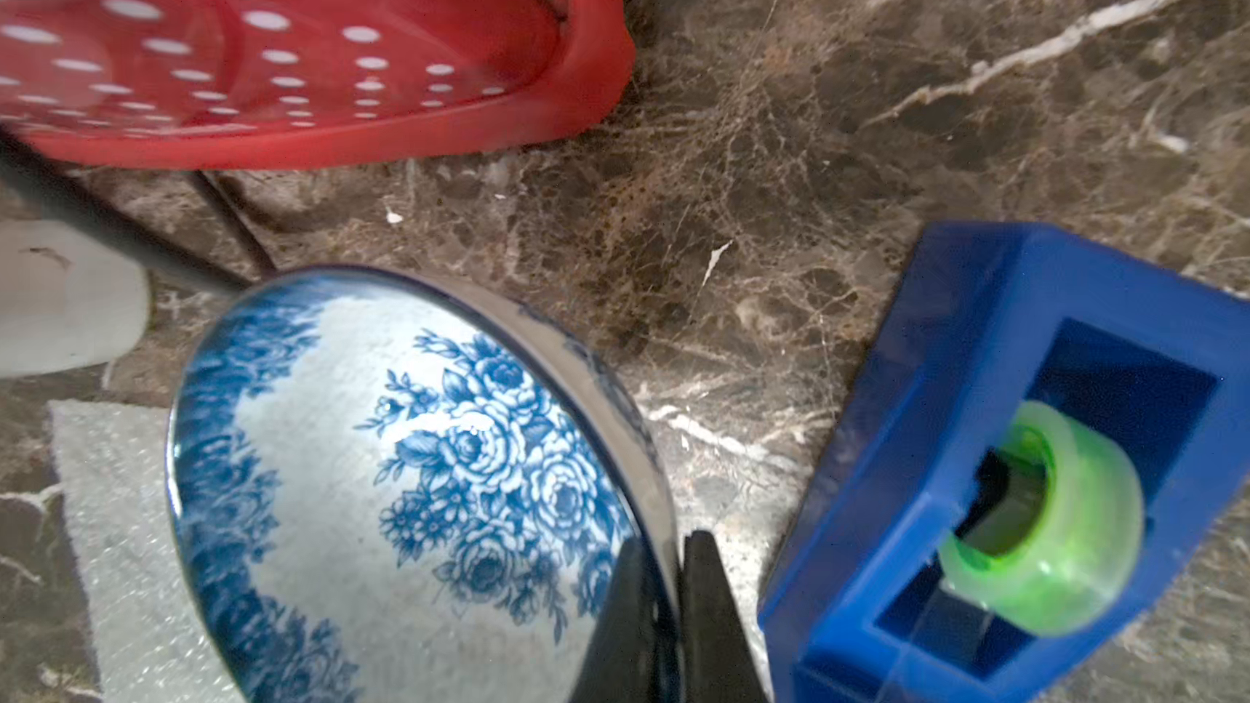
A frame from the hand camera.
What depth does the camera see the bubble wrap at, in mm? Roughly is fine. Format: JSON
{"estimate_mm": 258}
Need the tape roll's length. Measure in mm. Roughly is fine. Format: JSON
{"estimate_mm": 41}
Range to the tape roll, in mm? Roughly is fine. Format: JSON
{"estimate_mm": 96}
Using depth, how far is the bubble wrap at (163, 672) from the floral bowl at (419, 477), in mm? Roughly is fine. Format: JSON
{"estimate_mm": 279}
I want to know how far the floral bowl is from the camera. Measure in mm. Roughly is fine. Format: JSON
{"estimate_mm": 130}
